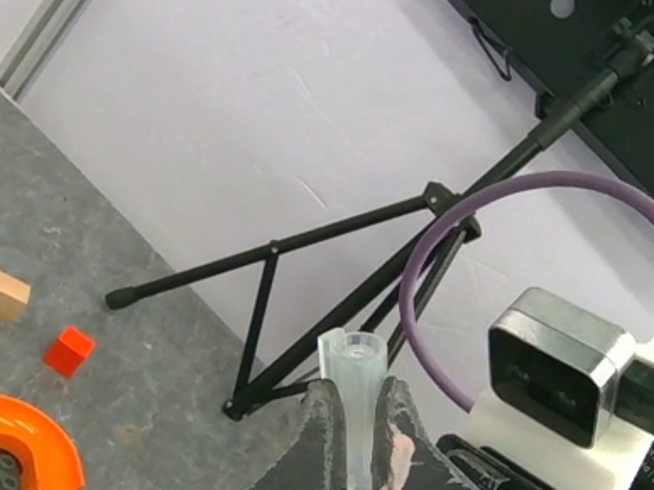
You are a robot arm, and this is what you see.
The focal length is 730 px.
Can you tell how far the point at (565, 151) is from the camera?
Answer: about 0.724 m
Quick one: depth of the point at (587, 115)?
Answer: about 0.690 m
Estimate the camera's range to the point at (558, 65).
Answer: about 0.697 m
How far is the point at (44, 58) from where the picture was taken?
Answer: about 0.901 m
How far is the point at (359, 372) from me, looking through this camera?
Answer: about 0.137 m
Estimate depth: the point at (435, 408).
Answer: about 0.779 m
